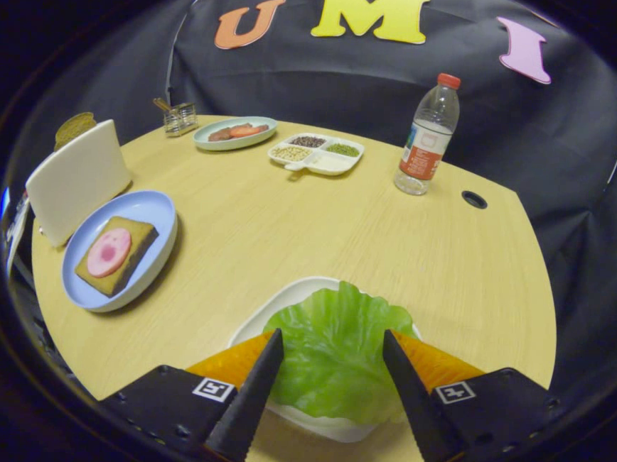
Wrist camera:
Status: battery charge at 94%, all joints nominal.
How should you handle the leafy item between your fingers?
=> Grip it gently and lift it slowly so it doesn't tear or get crushed.
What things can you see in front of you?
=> Lettuce, plates, bread, a toaster, a bottle, a divided tray and a small jar
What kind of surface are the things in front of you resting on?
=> A light wooden table
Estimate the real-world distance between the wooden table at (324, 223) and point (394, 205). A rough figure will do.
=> 11 centimeters
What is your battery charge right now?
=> 94%
